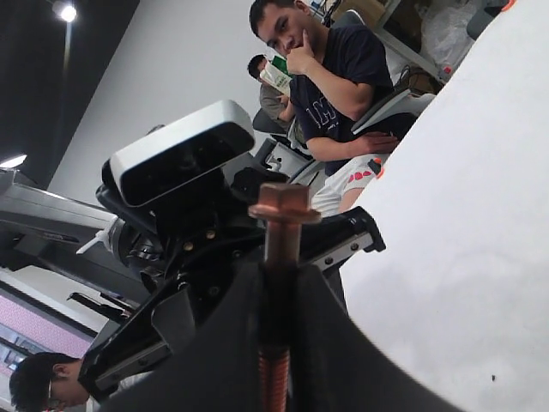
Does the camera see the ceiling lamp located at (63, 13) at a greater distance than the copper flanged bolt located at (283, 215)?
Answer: Yes.
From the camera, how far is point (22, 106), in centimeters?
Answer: 350 cm.
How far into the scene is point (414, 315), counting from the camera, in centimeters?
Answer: 39 cm.
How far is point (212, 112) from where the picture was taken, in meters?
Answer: 0.17 m.
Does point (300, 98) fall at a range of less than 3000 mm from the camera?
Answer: Yes.
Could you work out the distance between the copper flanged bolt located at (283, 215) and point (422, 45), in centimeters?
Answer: 264 cm.
